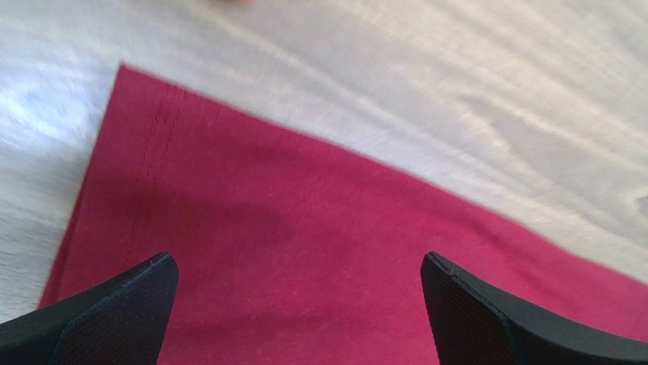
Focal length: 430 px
<question>Which sits closer to the camera, the surface at column 186, row 203 or the surface at column 142, row 298, in this frame? Reply in plain English.</question>
<answer>It looks like the surface at column 142, row 298 is nearer.</answer>
<question>Checking: how far is the surface at column 57, row 265 from my camera right now? Reply in plain English.</question>
<answer>The depth is 164 millimeters.</answer>
<question>What's the camera depth reading for the surface at column 385, row 317? Reply in plain English.</question>
<answer>232 millimeters or so.</answer>
<question>Say the depth of the surface at column 356, row 17. Reply in plain English.</question>
<answer>I'd say 215 millimeters.</answer>
<question>Is it the case that the surface at column 325, row 215 lies farther from the camera than the surface at column 455, row 214?</question>
<answer>No</answer>
<question>Measure the surface at column 57, row 265 to the surface at column 356, row 17, straight line. Reply in plain English.</question>
<answer>Roughly 172 millimeters in a straight line.</answer>
